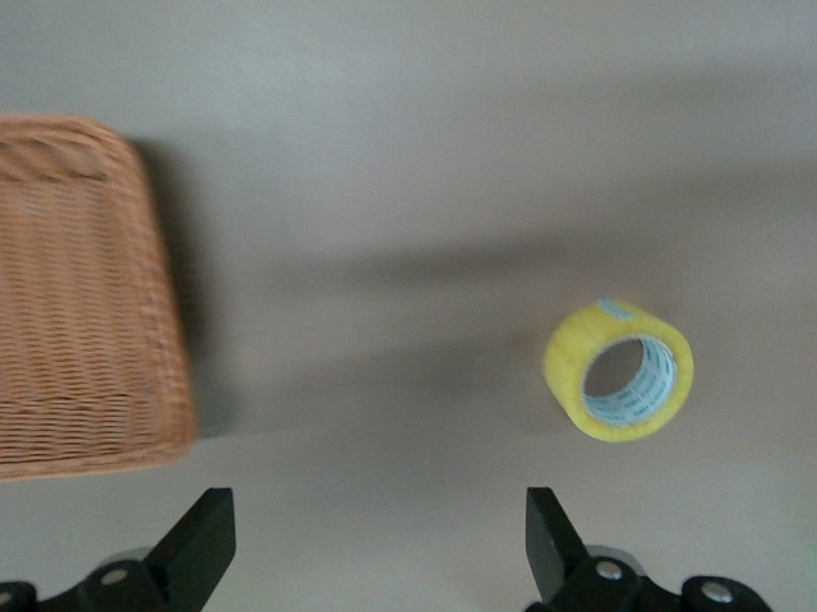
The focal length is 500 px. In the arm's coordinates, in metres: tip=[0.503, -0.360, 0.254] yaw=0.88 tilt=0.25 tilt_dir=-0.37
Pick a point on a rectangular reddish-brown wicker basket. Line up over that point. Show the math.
Rectangular reddish-brown wicker basket: at (95, 383)
Where the gripper would land: (373, 287)
Error right in the picture ≈ -0.231 m
Error up in the picture ≈ -0.068 m
Picture right, in the arm's axes = (cos(yaw), sin(yaw)) = (cos(0.88), sin(0.88)) = (0.637, 0.771)
Picture up, in the arm's axes = (-sin(yaw), cos(yaw)) = (-0.771, 0.637)
Move = error right * picture right + error up * picture up = -0.231 * (0.637, 0.771) + (-0.068) * (-0.771, 0.637) = (-0.095, -0.221) m
New position = tip + move = (0.503, -0.360) + (-0.095, -0.221) = (0.408, -0.581) m
Length of the move = sqrt((-0.095)^2 + (-0.221)^2) = 0.241 m
Lined up before the move (within 0.02 m)? 0.241 >= 0.02, so no
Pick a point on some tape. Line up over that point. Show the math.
Tape: at (626, 415)
Where the gripper would land: (373, 287)
Error right in the picture ≈ 0.210 m
Error up in the picture ≈ -0.112 m
Picture right, in the arm's axes = (cos(yaw), sin(yaw)) = (cos(0.88), sin(0.88)) = (0.637, 0.771)
Picture up, in the arm's axes = (-sin(yaw), cos(yaw)) = (-0.771, 0.637)
Move = error right * picture right + error up * picture up = 0.210 * (0.637, 0.771) + (-0.112) * (-0.771, 0.637) = (0.220, 0.091) m
New position = tip + move = (0.503, -0.360) + (0.220, 0.091) = (0.723, -0.269) m
Length of the move = sqrt(0.220^2 + 0.091^2) = 0.238 m
Lined up before the move (within 0.02 m)? 0.238 >= 0.02, so no
